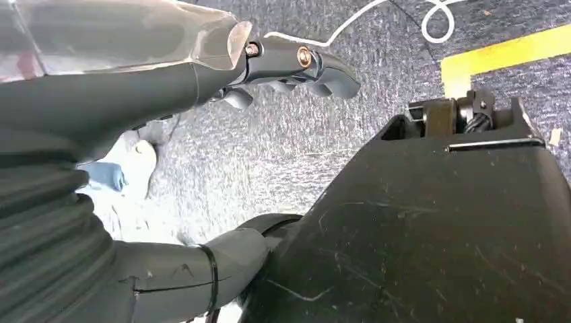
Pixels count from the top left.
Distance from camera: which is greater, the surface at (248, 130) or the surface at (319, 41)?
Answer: surface at (248, 130)
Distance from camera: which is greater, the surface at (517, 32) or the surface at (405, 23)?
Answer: surface at (405, 23)
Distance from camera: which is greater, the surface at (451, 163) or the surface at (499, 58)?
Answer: surface at (499, 58)
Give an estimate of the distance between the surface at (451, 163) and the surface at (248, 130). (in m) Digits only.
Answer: 0.777
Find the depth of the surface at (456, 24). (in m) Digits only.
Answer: 0.515
